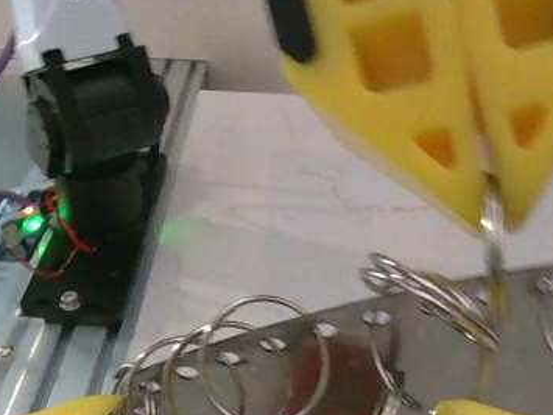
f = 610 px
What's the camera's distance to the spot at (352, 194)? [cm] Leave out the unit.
53.3
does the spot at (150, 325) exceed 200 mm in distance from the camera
Yep.
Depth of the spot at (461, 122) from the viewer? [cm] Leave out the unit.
8.4
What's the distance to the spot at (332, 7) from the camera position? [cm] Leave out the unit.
8.6
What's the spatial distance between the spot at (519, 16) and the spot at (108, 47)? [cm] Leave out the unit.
33.1
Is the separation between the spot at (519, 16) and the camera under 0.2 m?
Yep.
